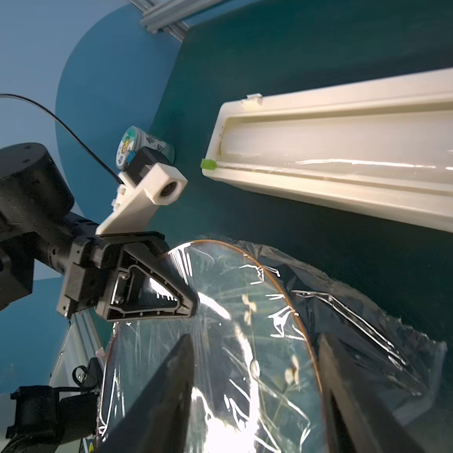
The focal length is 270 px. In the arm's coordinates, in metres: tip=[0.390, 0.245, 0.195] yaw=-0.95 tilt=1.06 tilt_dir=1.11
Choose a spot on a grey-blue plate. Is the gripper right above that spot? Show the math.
Grey-blue plate: at (232, 308)
Going straight down, the gripper lands at: (392, 346)
Gap right in the image: about -0.060 m
Gap up in the image: about 0.023 m
Image right, in the arm's axes = (cos(yaw), sin(yaw)) = (cos(-0.95), sin(-0.95)) = (0.582, -0.813)
Image up, in the arm's axes = (-sin(yaw), cos(yaw)) = (0.813, 0.582)
Move = gap right * image right + gap up * image up = -0.060 * (0.582, -0.813) + 0.023 * (0.813, 0.582) = (-0.016, 0.062) m
Goal = tip + move = (0.390, 0.245) + (-0.016, 0.062) = (0.374, 0.307) m
Length of the move = sqrt((-0.016)^2 + 0.062^2) = 0.064 m
Lined up (within 0.02 m)? 0.064 >= 0.02, so no
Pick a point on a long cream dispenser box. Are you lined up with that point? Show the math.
Long cream dispenser box: at (425, 164)
Going straight down, the gripper lands at: (392, 346)
Gap right in the image: about 0.060 m
Gap up in the image: about 0.108 m
Image right, in the arm's axes = (cos(yaw), sin(yaw)) = (cos(-0.95), sin(-0.95)) = (0.582, -0.813)
Image up, in the arm's axes = (-sin(yaw), cos(yaw)) = (0.813, 0.582)
Move = gap right * image right + gap up * image up = 0.060 * (0.582, -0.813) + 0.108 * (0.813, 0.582) = (0.123, 0.014) m
Goal = tip + move = (0.390, 0.245) + (0.123, 0.014) = (0.513, 0.259) m
Length of the move = sqrt(0.123^2 + 0.014^2) = 0.124 m
Lined up (within 0.02 m)? 0.124 >= 0.02, so no
